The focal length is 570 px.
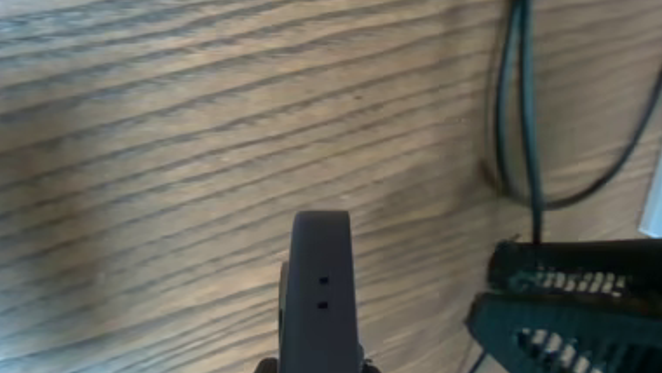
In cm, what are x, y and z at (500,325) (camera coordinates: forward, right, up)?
(18.3, 5.5, -4.5)

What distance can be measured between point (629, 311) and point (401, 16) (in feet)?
0.40

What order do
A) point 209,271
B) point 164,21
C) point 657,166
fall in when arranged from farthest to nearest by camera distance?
point 657,166
point 209,271
point 164,21

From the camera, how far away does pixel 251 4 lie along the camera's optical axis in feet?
0.55

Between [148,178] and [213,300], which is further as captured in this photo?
[213,300]

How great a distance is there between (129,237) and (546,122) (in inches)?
8.65

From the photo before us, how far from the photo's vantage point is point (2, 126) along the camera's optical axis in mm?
136

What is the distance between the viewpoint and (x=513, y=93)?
26.6 centimetres

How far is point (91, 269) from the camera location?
0.16 meters

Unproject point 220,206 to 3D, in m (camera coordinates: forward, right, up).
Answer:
(0.184, -0.036, -0.007)

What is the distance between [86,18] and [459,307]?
9.34 inches

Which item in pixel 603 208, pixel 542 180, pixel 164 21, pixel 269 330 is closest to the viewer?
pixel 164 21

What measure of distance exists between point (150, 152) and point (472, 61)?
14.3 cm

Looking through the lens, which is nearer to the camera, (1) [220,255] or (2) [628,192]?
(1) [220,255]

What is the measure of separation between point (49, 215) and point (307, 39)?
0.306 ft

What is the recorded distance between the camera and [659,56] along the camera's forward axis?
0.35m

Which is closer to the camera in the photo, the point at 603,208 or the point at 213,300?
the point at 213,300

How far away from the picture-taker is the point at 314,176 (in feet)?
0.68

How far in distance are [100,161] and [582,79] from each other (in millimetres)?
252

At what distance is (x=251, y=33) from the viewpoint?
0.557ft

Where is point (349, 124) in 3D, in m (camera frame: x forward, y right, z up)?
(0.207, 0.007, 0.023)

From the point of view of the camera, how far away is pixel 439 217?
0.26 m

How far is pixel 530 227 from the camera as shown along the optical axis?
1.068 ft
